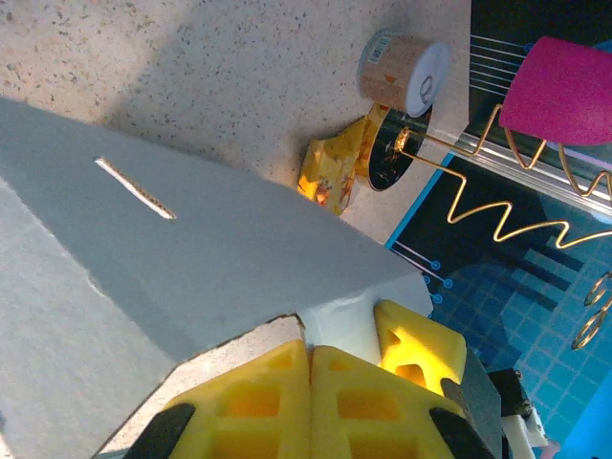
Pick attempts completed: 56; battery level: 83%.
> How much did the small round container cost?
I can't tell its price from the photo.
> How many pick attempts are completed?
56 pick attempts are completed.
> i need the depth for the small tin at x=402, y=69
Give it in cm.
35.8
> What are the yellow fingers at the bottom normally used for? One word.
Grasping
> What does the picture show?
A robot's or hand-held gripper's yellow fingers are by a large grey slotted object on a speckled surface, with a small round container, a golden-yellow packet, gold wire and a magenta object nearby.
